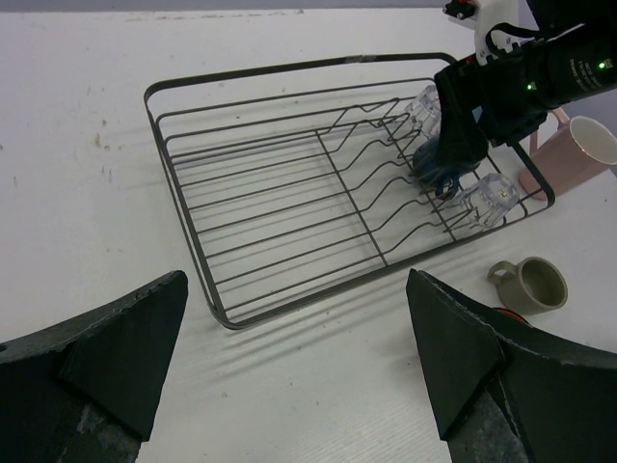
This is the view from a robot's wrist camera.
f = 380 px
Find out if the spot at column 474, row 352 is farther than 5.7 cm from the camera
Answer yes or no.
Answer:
Yes.
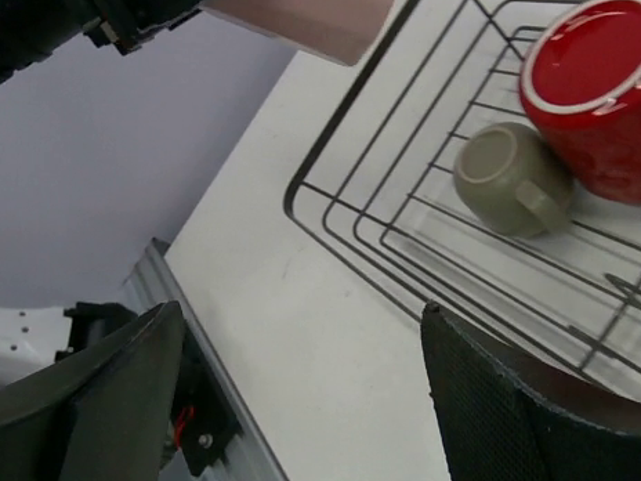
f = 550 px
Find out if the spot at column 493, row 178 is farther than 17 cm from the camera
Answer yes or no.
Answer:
Yes.
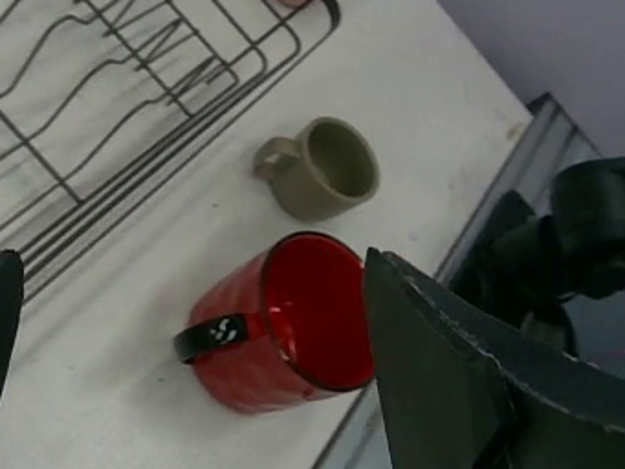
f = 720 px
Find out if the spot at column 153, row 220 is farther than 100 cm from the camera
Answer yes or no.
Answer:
No.
